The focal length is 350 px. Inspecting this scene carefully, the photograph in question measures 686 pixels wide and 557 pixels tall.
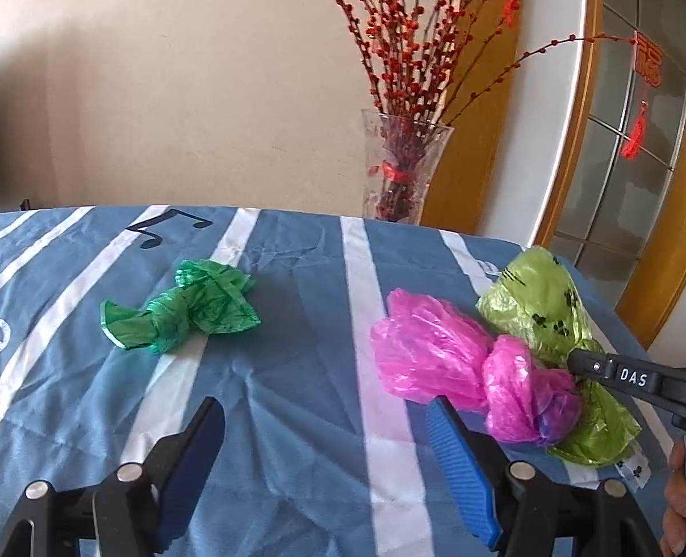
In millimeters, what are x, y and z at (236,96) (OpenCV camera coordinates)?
(-234, -422, 695)

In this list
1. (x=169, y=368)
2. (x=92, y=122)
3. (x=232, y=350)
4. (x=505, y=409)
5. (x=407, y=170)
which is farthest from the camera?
(x=92, y=122)

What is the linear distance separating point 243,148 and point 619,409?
32.49 inches

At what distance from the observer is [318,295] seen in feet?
0.956

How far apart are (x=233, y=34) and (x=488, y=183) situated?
0.711 metres

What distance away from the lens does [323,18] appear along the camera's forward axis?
2.004 ft

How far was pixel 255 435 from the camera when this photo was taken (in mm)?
170

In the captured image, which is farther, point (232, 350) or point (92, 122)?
point (92, 122)

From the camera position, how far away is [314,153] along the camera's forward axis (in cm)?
78.2

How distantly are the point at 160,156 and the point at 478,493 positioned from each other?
909 mm

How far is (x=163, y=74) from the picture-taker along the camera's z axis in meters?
0.641

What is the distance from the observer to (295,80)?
0.687 metres

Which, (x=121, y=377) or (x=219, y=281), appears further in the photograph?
(x=219, y=281)

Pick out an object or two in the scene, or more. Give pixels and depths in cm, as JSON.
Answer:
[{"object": "lime green bag", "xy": [539, 298], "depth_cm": 25.0}, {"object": "pink bag", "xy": [443, 354], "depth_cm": 19.5}, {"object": "blue striped cloth", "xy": [284, 485], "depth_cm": 14.7}, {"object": "dark green bag", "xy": [184, 309], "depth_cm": 21.8}]

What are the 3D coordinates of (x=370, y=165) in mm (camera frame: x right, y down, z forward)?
(41, -167, 496)

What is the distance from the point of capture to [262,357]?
0.725ft

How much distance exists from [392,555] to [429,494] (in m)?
0.040

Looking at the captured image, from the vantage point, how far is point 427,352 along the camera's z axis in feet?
0.644
